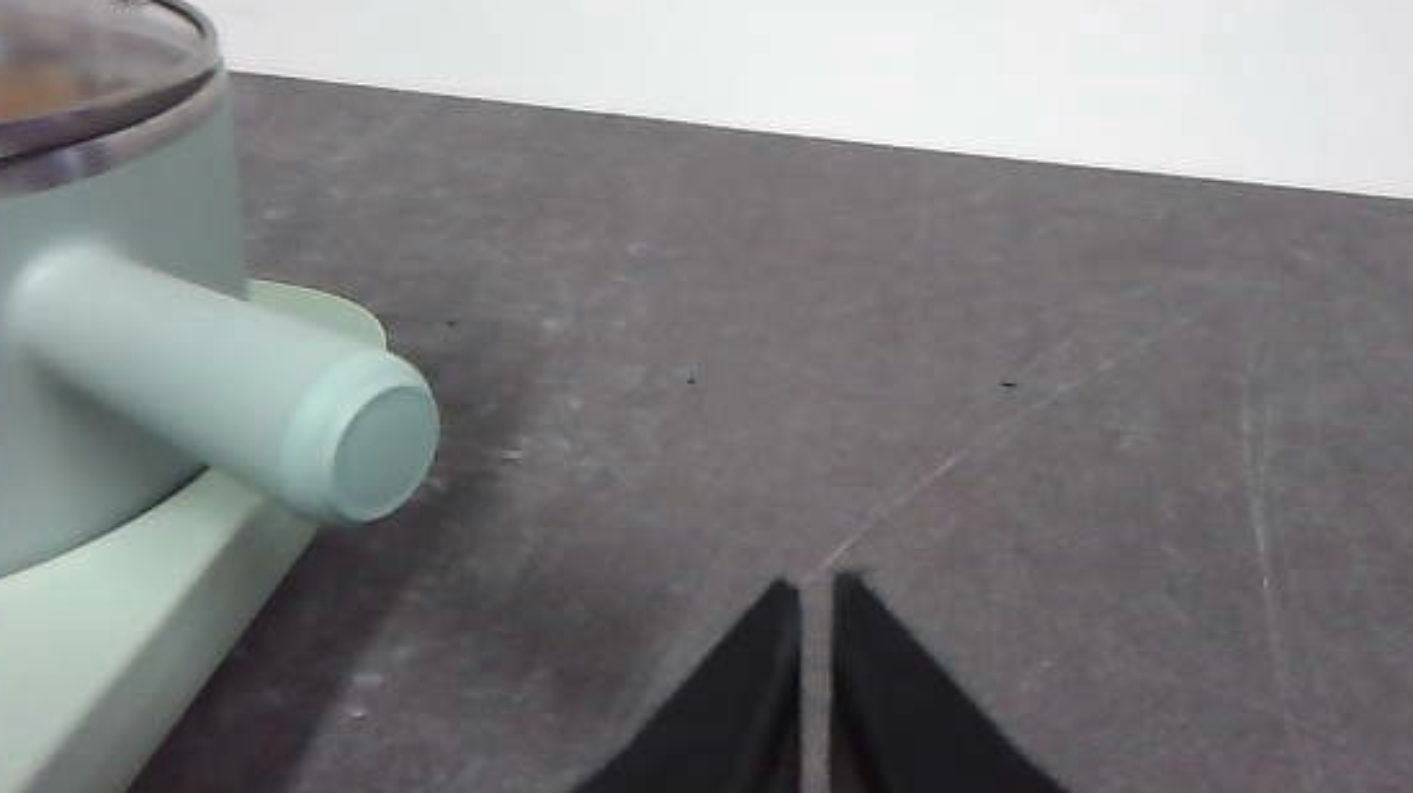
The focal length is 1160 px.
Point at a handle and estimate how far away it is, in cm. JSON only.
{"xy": [294, 408], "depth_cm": 19.2}
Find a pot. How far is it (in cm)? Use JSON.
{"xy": [129, 369], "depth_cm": 21.2}
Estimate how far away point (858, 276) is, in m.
0.55
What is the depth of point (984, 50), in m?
0.70
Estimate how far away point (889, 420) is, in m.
0.44
